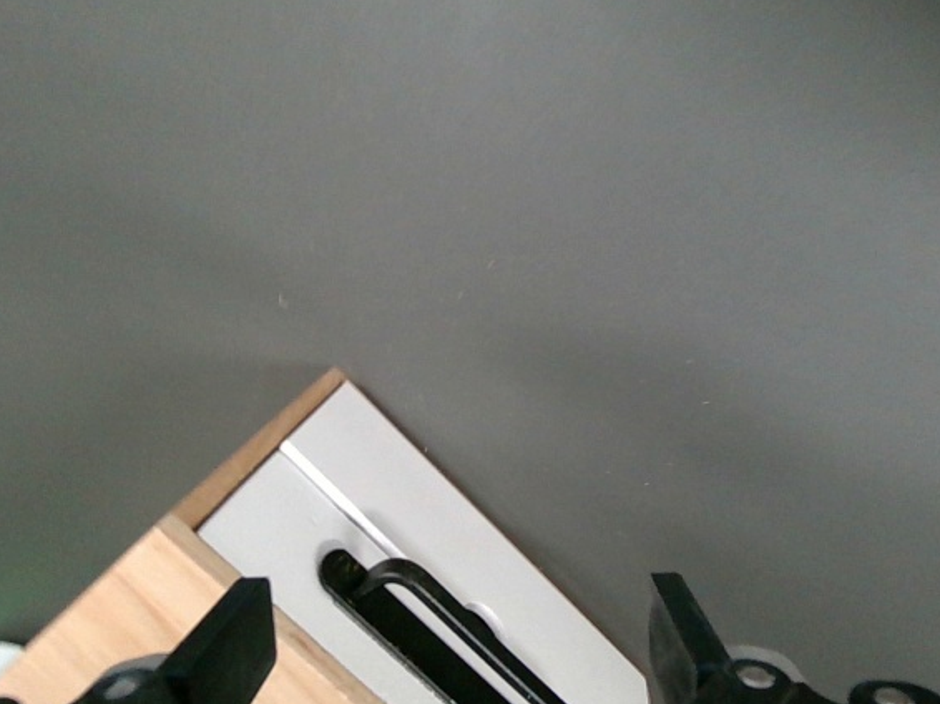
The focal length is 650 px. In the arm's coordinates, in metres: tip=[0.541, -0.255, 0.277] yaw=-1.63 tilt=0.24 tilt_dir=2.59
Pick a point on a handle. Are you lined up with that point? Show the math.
Handle: pixel (450, 658)
Going straight down, the gripper lands at: (534, 342)
Gap right in the image ≈ -0.034 m
Gap up in the image ≈ -0.128 m
Image right, in the arm's axes = (cos(yaw), sin(yaw)) = (cos(-1.63), sin(-1.63)) = (-0.059, -0.998)
Image up, in the arm's axes = (-sin(yaw), cos(yaw)) = (0.998, -0.059)
Move = gap right · image right + gap up · image up = -0.034 · (-0.059, -0.998) + (-0.128) · (0.998, -0.059) = (-0.126, 0.041) m
New position = tip + move = (0.541, -0.255) + (-0.126, 0.041) = (0.415, -0.214) m
Length of the move = √((-0.126)² + 0.041²) = 0.133 m
Lined up (within 0.02 m)? 0.133 ≥ 0.02, so no
